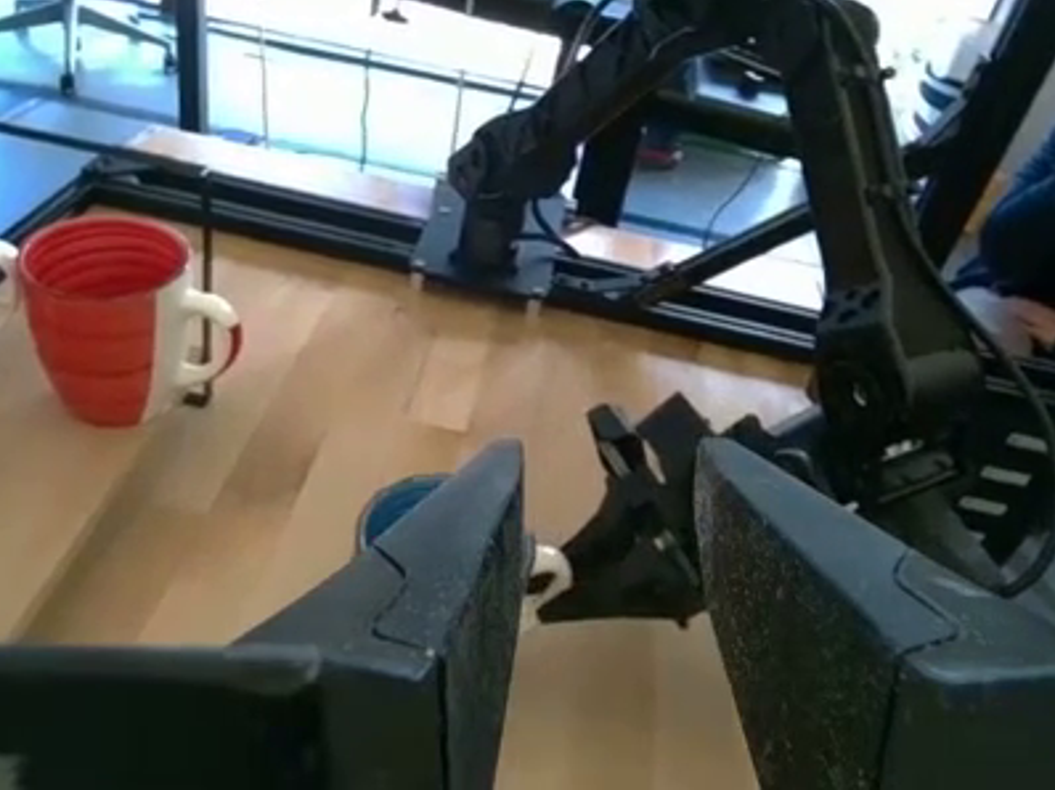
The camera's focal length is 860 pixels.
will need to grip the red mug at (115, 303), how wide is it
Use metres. 0.101 metres
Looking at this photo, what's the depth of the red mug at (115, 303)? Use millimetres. 451 millimetres
